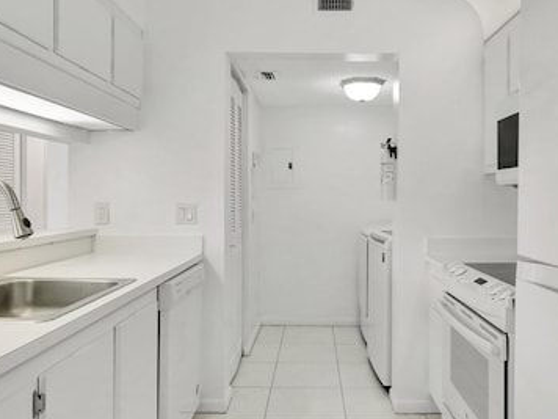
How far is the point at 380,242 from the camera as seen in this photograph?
315cm

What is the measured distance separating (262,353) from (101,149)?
1.99 meters

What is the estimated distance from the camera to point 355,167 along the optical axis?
15.4 feet

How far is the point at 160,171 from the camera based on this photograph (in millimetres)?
2622

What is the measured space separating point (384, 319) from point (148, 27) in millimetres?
2187

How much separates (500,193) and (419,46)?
94 centimetres

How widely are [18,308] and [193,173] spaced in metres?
1.09

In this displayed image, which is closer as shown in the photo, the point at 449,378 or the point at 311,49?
the point at 449,378

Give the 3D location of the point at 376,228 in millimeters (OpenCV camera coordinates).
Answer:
(845, 159, 3940)

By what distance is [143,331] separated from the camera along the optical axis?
1.78 m

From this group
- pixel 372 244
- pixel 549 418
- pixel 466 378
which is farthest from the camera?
pixel 372 244

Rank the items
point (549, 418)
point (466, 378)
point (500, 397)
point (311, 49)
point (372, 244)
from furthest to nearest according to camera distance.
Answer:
point (372, 244), point (311, 49), point (466, 378), point (500, 397), point (549, 418)

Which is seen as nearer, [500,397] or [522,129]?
[522,129]

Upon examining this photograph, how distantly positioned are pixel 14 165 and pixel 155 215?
7.65 ft

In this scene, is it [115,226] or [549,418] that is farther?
[115,226]

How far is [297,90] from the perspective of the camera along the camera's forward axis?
4.05 m

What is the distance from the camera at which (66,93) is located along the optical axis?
1817 millimetres

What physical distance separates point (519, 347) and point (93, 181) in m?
2.27

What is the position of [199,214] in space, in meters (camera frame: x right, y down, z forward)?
(-0.43, 0.02, 2.62)

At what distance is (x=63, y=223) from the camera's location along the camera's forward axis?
2857 millimetres

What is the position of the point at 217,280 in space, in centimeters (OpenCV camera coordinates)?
(-33, 39, 262)

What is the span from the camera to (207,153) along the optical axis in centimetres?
261

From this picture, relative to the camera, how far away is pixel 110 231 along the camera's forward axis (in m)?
2.63
